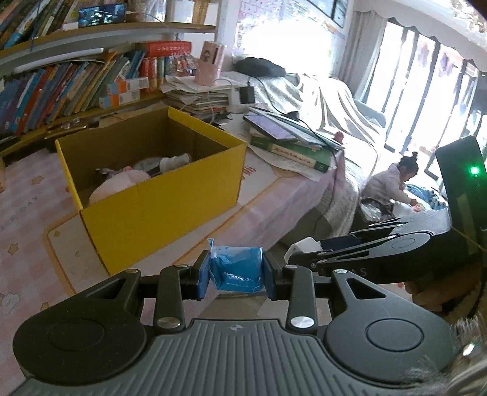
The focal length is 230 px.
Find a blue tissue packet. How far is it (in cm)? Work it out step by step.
Position in the image: (236, 269)
Opposite edges: (236, 246), (236, 292)
Apparent size = 292 - 246 = 46 px
Actual size ≈ 2.8 cm
Distance from the camera = focal length × actual size / apparent size = 230 × 2.8 / 46 = 14.0 cm
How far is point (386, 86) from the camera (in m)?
2.74
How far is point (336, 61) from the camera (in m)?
2.58
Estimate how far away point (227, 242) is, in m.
0.33
